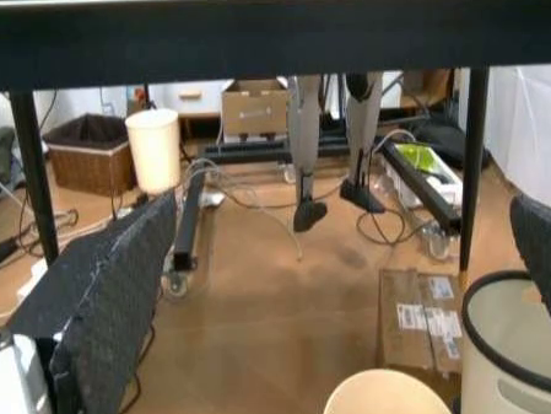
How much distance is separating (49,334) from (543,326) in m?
0.762

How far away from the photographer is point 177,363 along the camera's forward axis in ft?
3.874

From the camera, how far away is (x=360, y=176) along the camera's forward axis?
1416mm

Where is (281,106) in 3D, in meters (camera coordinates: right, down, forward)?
(0.037, -0.419, 2.209)

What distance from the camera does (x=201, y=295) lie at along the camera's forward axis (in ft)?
4.649

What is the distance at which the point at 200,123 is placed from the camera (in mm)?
2538

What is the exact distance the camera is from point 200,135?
258.3 centimetres

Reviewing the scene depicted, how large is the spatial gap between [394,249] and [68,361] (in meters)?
1.592

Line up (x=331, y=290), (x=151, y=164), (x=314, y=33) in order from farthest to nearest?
(x=151, y=164)
(x=331, y=290)
(x=314, y=33)

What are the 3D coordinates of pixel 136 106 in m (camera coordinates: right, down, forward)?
(-0.831, -0.455, 2.449)

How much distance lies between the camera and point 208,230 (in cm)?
175.5

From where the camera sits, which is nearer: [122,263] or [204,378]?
[122,263]

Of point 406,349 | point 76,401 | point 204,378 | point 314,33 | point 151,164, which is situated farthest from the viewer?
point 151,164

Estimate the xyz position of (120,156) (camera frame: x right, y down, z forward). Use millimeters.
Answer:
(-759, -187, 2012)

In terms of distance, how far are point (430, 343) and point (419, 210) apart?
1010 millimetres

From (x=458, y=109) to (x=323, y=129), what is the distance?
0.885 meters

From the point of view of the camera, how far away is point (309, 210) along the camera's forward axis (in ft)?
4.210

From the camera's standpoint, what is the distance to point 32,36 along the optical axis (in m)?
0.260

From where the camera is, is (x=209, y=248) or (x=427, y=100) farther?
(x=427, y=100)

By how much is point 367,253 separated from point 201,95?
1303 millimetres

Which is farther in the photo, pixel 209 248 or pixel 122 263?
pixel 209 248

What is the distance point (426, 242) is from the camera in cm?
159.3

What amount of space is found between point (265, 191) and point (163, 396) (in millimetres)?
1068
